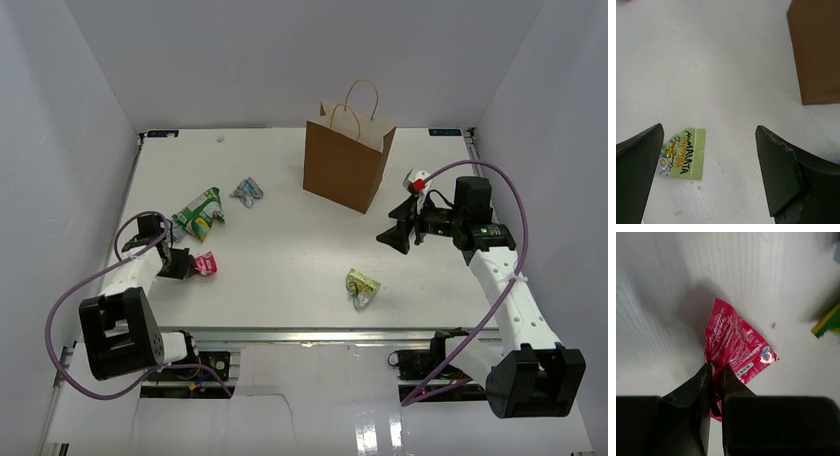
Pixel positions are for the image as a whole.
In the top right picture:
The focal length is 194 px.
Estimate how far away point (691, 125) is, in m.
0.362
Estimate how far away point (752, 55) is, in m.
0.393
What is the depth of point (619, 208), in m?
0.084
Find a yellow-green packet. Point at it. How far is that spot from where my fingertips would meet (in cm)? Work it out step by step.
Where the fingertips would meet: at (709, 130), depth: about 14.9 cm
Yellow-green packet: at (682, 152), depth: about 32.8 cm
Forward = object depth - fingertip depth = 32.8 - 14.9 = 17.9 cm
Right of the fingertips: about -5.3 cm
Down from the fingertips: about 5.8 cm
Straight-line distance = sqrt(forward^2 + right^2 + down^2) = sqrt(17.9^2 + (-5.3)^2 + 5.8^2) = 19.5 cm
